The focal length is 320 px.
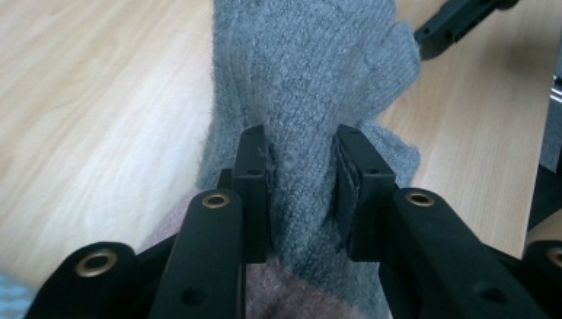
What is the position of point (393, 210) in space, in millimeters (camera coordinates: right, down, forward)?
(26, 12, 72)

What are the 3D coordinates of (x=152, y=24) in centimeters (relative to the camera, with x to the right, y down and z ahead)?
(-11.1, -11.7, 27.0)

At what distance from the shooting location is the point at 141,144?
230 mm

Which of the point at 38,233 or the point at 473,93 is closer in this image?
the point at 38,233

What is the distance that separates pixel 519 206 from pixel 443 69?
4.95 inches

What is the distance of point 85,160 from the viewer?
22.3cm

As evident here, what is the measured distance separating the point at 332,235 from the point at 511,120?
24.8 centimetres

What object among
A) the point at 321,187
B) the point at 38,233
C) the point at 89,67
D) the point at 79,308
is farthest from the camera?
the point at 89,67

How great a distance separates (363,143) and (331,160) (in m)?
0.011

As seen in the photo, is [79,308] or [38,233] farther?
[38,233]

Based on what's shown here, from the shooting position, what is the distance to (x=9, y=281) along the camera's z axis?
179mm

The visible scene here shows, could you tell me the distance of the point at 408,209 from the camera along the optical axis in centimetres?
7.0

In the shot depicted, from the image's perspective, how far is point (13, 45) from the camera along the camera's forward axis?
250 millimetres

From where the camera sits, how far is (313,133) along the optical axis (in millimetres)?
95

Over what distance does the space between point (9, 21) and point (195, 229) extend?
31.2cm

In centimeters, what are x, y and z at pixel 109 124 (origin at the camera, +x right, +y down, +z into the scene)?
(-12.8, -2.6, 23.4)

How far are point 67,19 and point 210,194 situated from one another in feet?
0.916

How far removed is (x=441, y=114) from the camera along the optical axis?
25.9 centimetres

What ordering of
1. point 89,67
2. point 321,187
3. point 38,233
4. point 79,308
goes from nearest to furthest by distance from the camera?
point 79,308 < point 321,187 < point 38,233 < point 89,67

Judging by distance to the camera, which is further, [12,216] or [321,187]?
[12,216]

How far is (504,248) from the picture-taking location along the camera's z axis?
8.83 inches

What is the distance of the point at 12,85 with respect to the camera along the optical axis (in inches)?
9.39

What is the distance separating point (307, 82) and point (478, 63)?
25.6 cm
